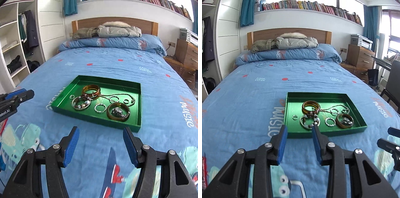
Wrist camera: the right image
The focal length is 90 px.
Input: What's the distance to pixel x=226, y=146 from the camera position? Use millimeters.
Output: 208 mm
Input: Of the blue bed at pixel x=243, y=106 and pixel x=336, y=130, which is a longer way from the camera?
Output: the blue bed at pixel x=243, y=106
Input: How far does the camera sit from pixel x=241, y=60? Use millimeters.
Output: 1023 mm
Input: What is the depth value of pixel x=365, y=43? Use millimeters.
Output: 1294 mm
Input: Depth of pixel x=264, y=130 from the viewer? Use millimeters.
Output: 284 mm
